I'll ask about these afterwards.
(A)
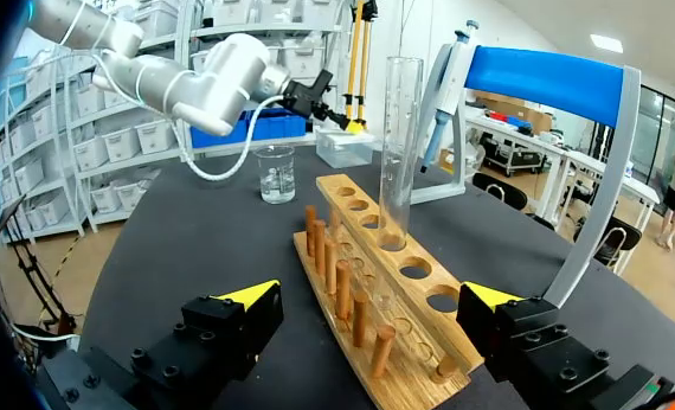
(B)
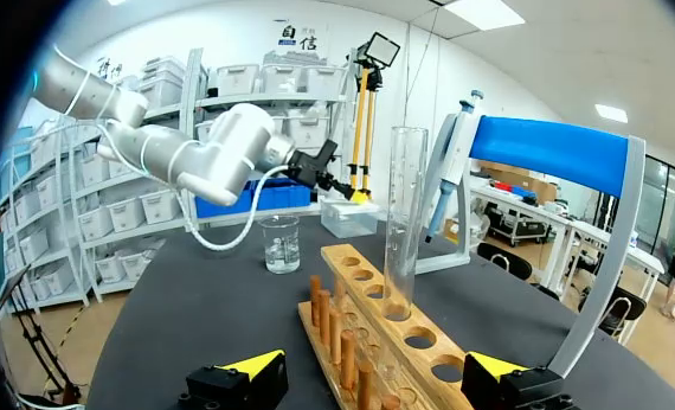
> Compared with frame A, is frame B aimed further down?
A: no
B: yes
A
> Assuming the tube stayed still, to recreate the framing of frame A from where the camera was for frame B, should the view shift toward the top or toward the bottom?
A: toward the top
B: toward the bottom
B
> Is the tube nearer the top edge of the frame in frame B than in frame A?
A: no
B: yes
A
